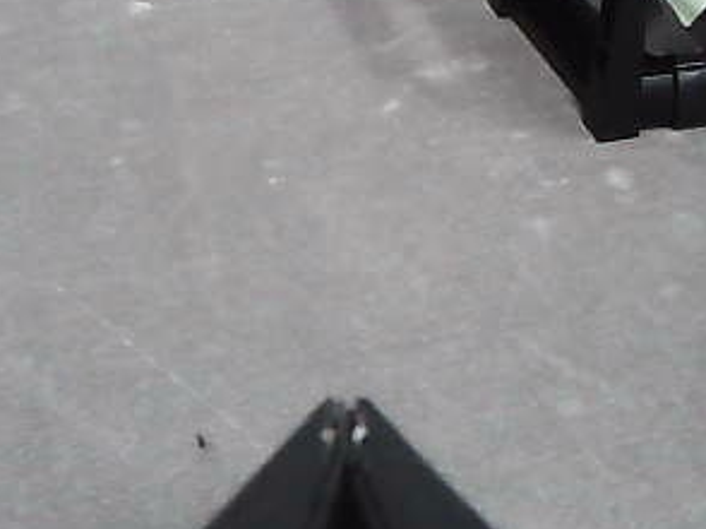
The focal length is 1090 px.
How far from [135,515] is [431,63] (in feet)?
0.779

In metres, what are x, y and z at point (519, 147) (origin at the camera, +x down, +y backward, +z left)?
(-0.041, -0.381, -0.059)

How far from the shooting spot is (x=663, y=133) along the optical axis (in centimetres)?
38.9

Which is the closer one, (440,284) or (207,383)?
(207,383)

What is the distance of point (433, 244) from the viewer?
336 mm

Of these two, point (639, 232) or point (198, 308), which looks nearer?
point (198, 308)

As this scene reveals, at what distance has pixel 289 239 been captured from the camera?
0.339m

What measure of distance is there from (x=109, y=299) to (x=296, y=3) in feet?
0.678

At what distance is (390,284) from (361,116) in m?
0.097

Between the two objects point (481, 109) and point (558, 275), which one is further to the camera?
point (481, 109)

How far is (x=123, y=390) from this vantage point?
0.287 meters

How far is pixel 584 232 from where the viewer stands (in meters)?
0.342

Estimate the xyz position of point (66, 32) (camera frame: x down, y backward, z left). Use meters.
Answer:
(-0.096, -0.448, 0.119)

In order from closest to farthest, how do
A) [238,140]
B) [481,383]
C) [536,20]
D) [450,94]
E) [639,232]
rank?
1. [481,383]
2. [639,232]
3. [238,140]
4. [450,94]
5. [536,20]

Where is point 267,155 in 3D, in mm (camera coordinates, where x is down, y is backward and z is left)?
(-38, -376, 30)

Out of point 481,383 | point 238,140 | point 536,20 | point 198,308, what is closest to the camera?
point 481,383

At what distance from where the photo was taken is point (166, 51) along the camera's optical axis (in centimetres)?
43.6

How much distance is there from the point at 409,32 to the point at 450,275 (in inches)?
6.38

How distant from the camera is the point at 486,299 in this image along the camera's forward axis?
31.6 cm

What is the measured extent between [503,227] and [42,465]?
157 millimetres

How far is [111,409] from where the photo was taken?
28.1cm

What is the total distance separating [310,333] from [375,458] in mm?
192

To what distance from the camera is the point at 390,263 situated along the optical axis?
329 millimetres
